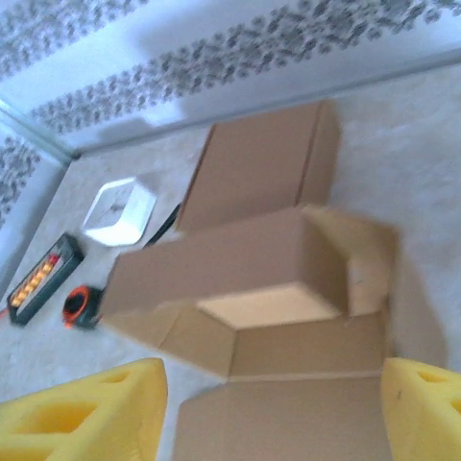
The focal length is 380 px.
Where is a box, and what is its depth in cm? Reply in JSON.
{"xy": [264, 162], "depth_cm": 38.8}
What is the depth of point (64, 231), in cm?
63.7
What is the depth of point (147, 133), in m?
0.669
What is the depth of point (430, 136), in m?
0.363
